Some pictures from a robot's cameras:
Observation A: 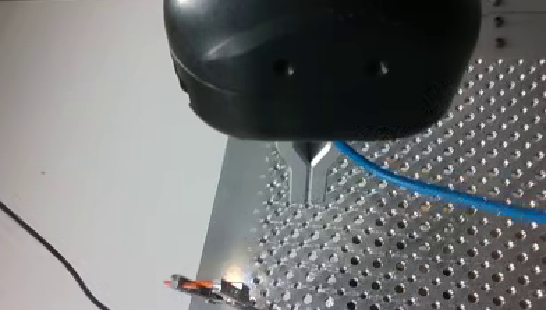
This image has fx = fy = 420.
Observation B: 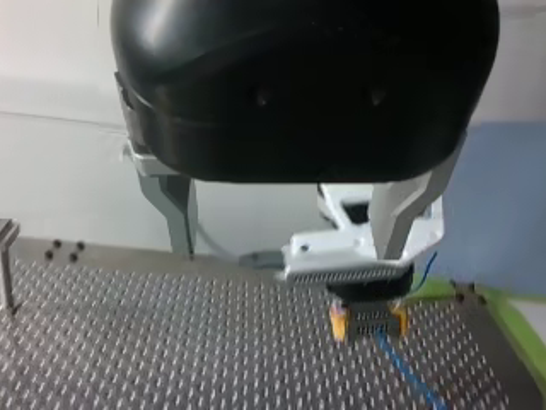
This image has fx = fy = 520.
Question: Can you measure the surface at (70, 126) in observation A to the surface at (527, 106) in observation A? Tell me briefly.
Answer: Just about 0.541 meters.

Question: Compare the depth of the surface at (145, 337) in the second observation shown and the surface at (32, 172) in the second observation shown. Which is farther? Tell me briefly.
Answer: The surface at (32, 172) in the second observation shown, it's more distant.

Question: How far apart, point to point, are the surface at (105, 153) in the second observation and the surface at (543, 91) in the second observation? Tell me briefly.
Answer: They're about 1.022 meters apart.

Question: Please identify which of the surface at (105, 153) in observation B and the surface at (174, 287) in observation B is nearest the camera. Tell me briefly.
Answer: The surface at (174, 287) in observation B, by the look of it.

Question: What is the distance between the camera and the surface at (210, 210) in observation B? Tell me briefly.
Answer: The depth is 1.141 meters.

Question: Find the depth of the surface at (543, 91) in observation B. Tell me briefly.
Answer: 1.270 meters from the camera.

